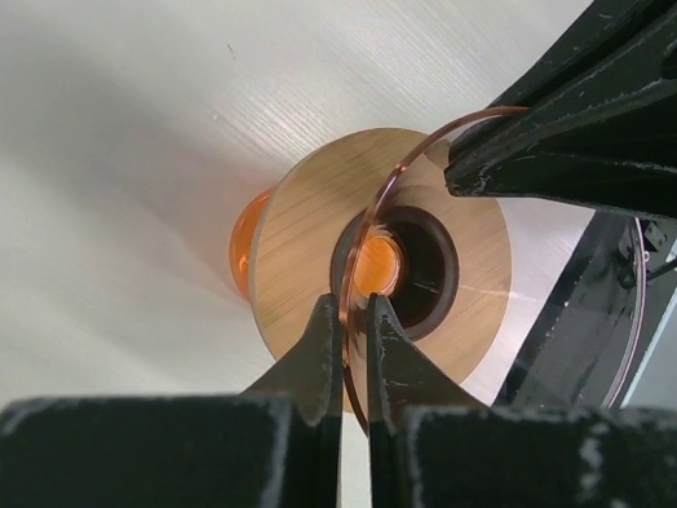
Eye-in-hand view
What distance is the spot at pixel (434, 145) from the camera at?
From the lens, the spot at pixel (434, 145) is about 16.3 centimetres away.
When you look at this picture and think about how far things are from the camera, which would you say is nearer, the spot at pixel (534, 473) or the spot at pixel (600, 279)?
From the camera's viewpoint, the closer of the spot at pixel (534, 473) and the spot at pixel (600, 279) is the spot at pixel (534, 473).
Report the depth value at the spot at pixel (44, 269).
Looking through the camera, the spot at pixel (44, 269) is about 27.1 centimetres away.
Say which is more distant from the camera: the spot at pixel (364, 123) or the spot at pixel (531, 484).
Of the pair the spot at pixel (364, 123) and the spot at pixel (531, 484), the one farther out is the spot at pixel (364, 123).
